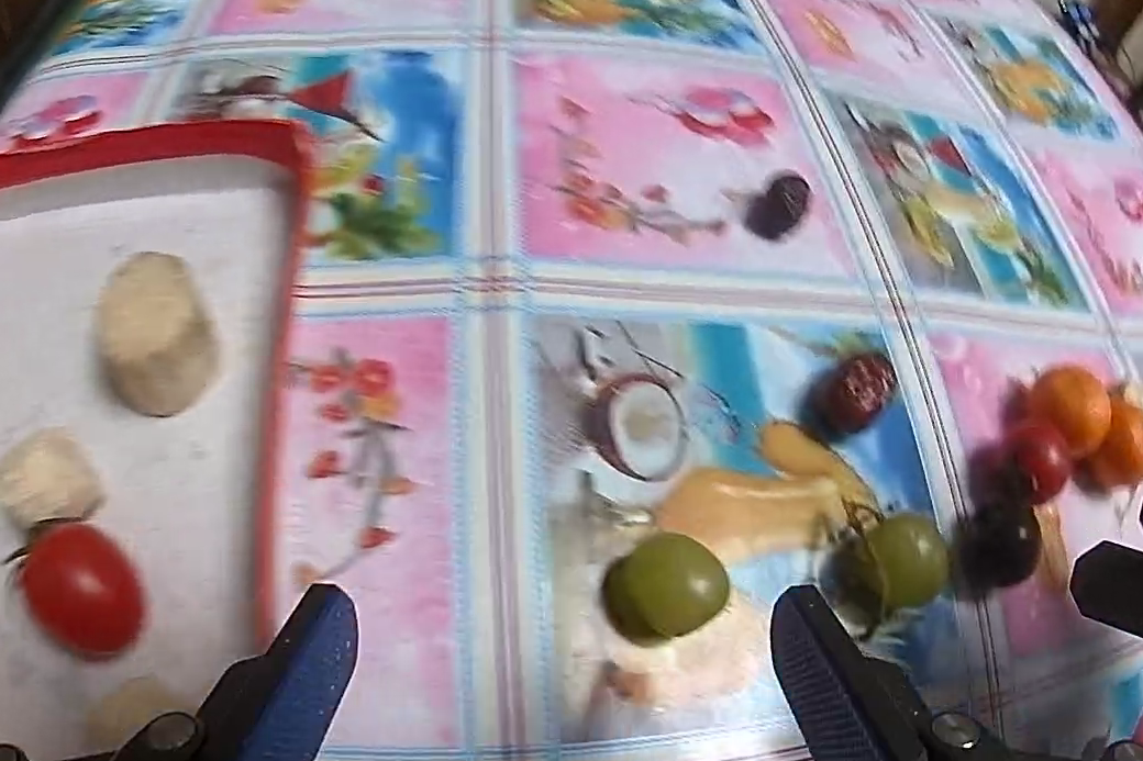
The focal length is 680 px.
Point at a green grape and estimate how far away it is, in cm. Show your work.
Location: (666, 590)
Endpoints: (633, 550), (697, 627)
Apparent span = sqrt((697 - 633)**2 + (627 - 550)**2) = 100 px
Physical span ~ 2.4 cm
Distance = focal length * physical span / apparent span = 680 * 2.4 / 100 = 16.3 cm
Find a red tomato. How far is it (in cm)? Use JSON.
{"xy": [79, 584], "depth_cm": 12.1}
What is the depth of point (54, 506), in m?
0.134
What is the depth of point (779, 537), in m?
0.181
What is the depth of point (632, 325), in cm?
20.5
